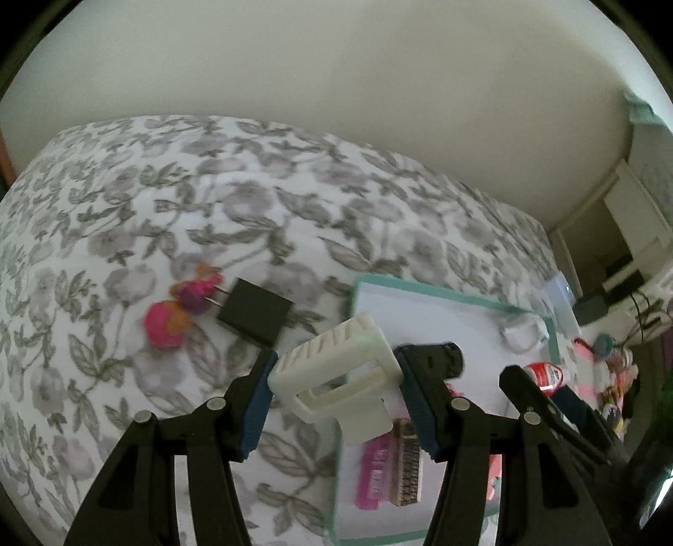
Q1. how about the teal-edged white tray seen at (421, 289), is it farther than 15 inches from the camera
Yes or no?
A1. No.

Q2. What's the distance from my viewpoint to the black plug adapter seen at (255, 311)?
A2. 7.2 inches.

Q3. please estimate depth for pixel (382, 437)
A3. 7.0 inches.

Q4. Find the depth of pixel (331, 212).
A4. 10.7 inches.

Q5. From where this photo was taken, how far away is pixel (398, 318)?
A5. 9.4 inches.

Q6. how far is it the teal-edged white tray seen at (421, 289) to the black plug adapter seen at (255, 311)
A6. 5.9 inches.

